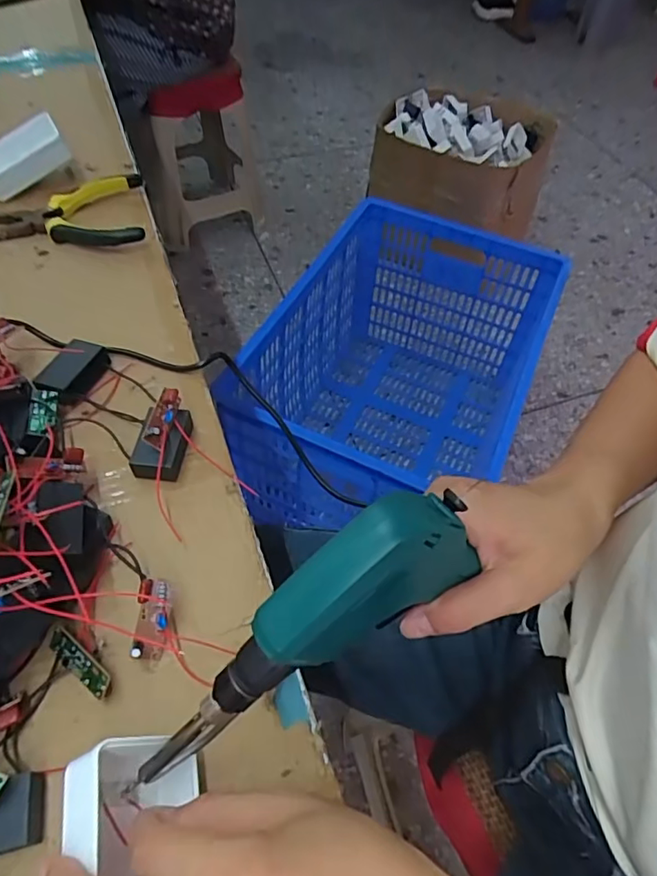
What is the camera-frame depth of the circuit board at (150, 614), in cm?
29.8
